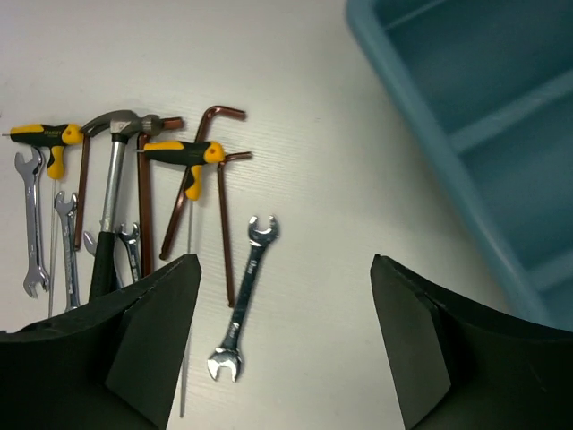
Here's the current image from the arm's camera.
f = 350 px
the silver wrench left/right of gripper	left
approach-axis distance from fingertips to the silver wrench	72 mm
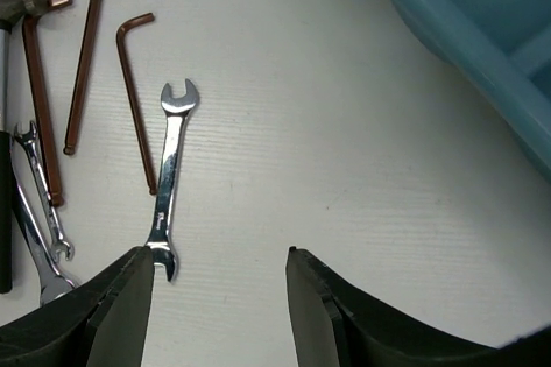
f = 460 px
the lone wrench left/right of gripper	left
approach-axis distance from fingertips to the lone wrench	158 mm
